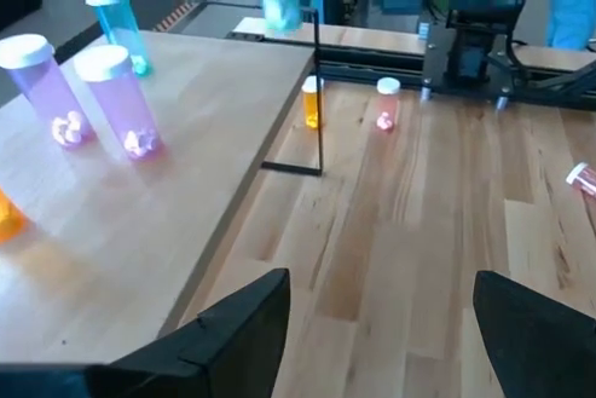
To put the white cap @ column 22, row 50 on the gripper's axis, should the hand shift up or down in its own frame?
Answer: up
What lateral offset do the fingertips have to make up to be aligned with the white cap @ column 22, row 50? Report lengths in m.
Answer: 0.19 left
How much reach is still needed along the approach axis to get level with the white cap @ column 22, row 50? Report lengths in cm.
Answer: 13
